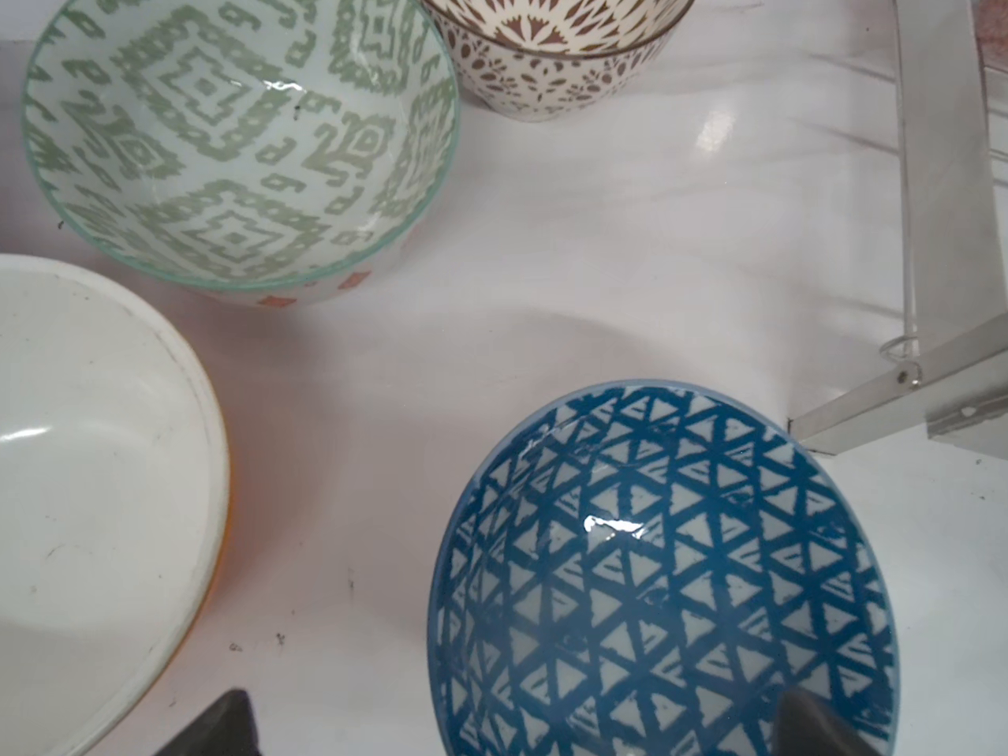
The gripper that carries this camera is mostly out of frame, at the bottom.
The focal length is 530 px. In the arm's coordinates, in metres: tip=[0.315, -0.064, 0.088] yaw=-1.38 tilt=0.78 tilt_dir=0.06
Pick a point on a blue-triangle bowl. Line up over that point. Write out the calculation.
Blue-triangle bowl: at (661, 615)
Spot straight below the gripper: (483, 675)
Gap right in the picture ~ 0.057 m
Gap up in the picture ~ 0.015 m
Picture right, in the arm's axes = (cos(yaw), sin(yaw)) = (cos(-1.38), sin(-1.38)) = (0.190, -0.982)
Picture up, in the arm's axes = (-sin(yaw), cos(yaw)) = (0.982, 0.190)
Move = gap right * picture right + gap up * picture up = 0.057 * (0.190, -0.982) + 0.015 * (0.982, 0.190) = (0.026, -0.053) m
Target = tip + move = (0.315, -0.064) + (0.026, -0.053) = (0.341, -0.117) m
Length of the move = sqrt(0.026**2 + (-0.053)**2) = 0.059 m
Lined up before the move (within 0.02 m)? 0.059 >= 0.02, so no
